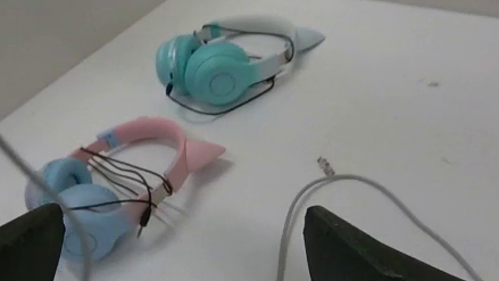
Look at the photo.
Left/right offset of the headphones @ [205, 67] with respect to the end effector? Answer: 1.1 cm to the right
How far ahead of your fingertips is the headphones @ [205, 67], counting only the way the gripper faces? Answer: ~36.5 cm
